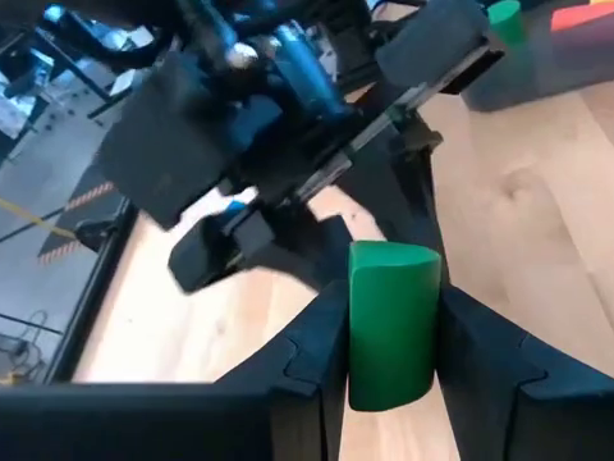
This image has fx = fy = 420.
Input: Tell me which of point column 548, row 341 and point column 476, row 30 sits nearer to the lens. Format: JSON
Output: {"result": "point column 476, row 30"}
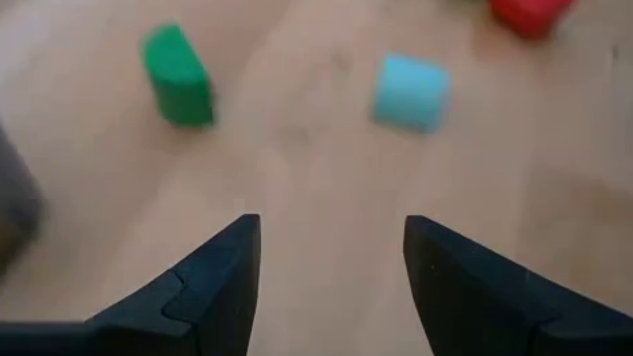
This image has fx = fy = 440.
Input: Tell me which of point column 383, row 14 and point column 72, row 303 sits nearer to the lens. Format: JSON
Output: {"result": "point column 72, row 303"}
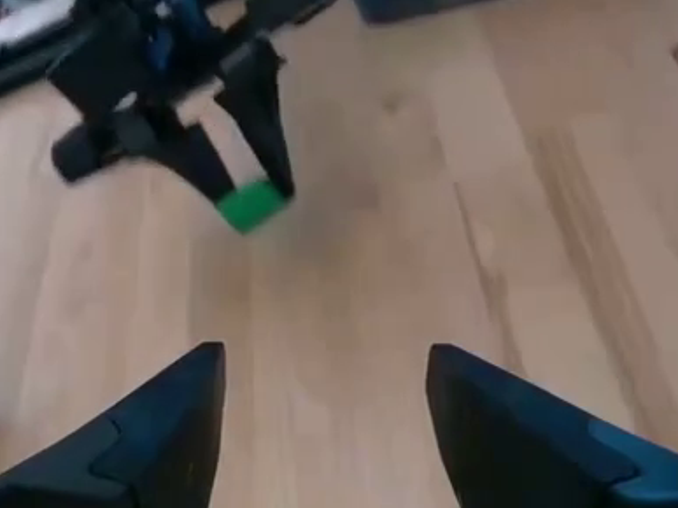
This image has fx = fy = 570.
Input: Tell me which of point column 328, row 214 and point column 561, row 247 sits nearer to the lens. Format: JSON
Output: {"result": "point column 561, row 247"}
